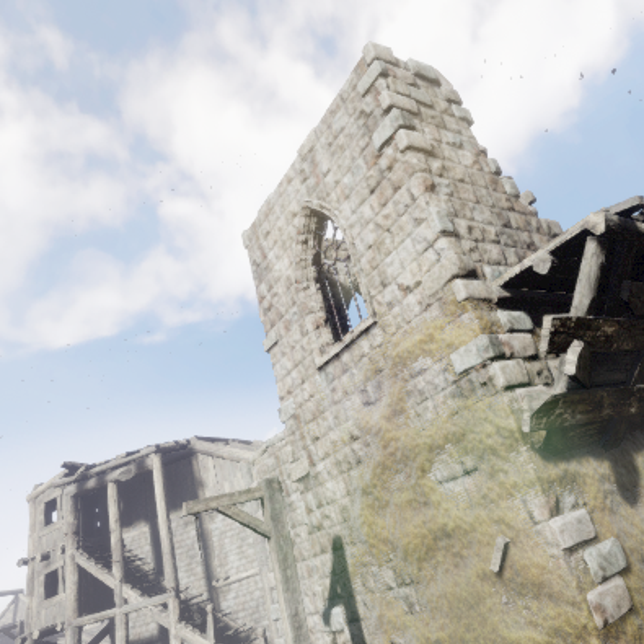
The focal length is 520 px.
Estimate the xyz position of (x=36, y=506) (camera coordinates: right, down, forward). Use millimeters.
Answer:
(-12045, 7923, 24233)

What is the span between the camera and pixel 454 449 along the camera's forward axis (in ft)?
24.2

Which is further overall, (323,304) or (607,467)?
(323,304)

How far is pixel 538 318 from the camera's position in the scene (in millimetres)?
7896

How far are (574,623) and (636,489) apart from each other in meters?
2.42

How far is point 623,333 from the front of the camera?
6.83 metres

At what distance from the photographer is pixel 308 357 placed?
35.8 ft

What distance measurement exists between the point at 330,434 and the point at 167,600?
44.8 ft

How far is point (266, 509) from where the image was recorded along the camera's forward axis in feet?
28.5

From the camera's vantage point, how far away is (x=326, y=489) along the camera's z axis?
10.3m

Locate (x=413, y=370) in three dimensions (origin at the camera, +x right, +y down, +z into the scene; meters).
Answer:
(1.48, 0.77, 8.16)

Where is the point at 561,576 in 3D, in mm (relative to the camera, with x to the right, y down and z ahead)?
(2851, 3012, 5856)

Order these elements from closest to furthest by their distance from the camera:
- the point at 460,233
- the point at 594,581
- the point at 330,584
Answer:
the point at 594,581 → the point at 460,233 → the point at 330,584

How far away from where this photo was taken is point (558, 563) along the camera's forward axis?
5895 millimetres

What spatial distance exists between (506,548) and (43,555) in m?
22.2

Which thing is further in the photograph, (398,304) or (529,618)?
(398,304)

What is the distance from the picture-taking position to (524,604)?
632 cm

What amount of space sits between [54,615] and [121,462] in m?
6.30

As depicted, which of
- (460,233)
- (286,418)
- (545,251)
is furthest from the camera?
(286,418)

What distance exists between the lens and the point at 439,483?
7.63m

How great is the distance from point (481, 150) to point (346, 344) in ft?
14.6

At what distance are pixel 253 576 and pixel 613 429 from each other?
57.2 ft

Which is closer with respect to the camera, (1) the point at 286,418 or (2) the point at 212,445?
(1) the point at 286,418
